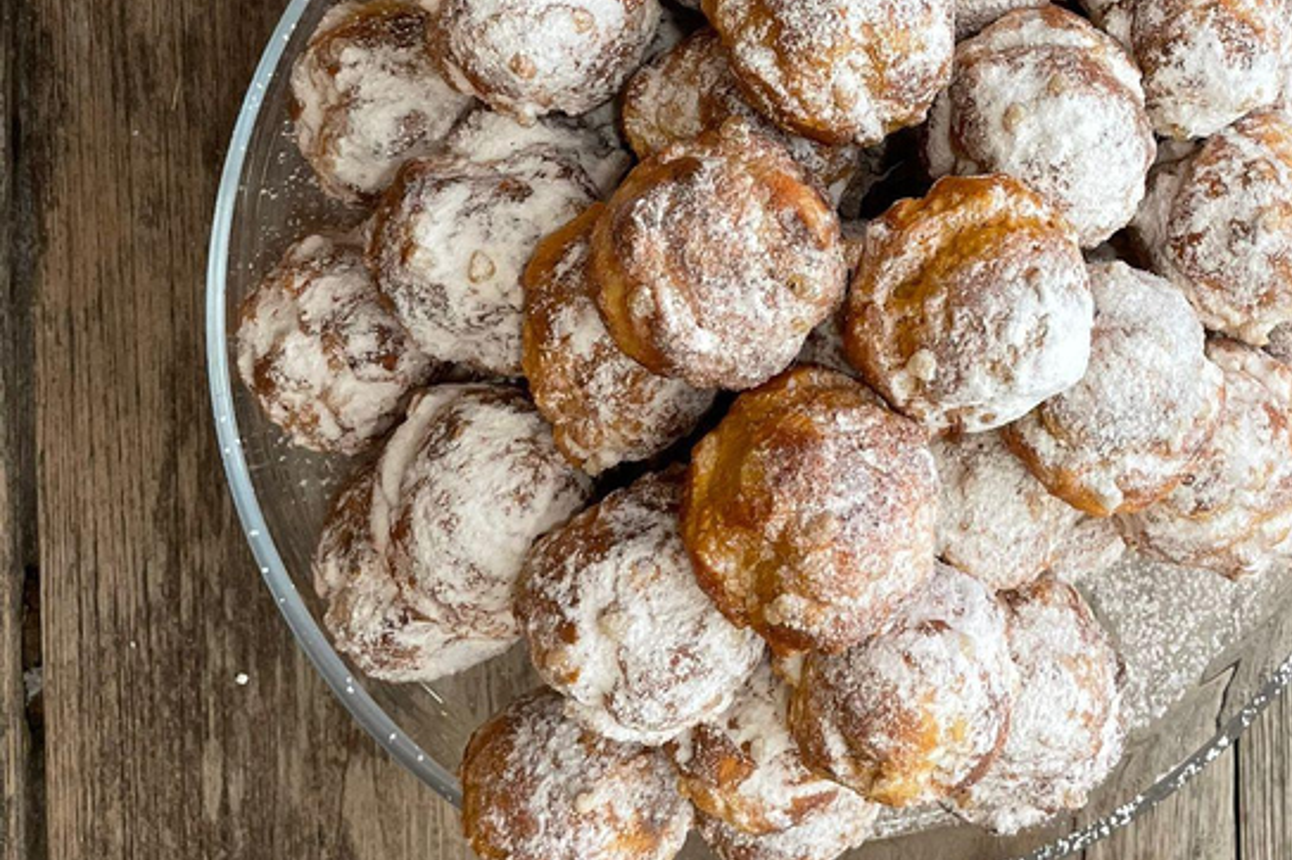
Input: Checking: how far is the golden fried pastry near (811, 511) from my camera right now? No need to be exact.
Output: 53 cm.
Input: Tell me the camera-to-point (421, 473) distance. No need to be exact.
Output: 57 cm.
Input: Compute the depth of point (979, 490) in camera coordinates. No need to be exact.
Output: 57 cm.
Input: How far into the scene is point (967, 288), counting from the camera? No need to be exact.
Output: 53 cm.
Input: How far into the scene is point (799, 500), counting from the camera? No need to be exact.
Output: 53 cm.
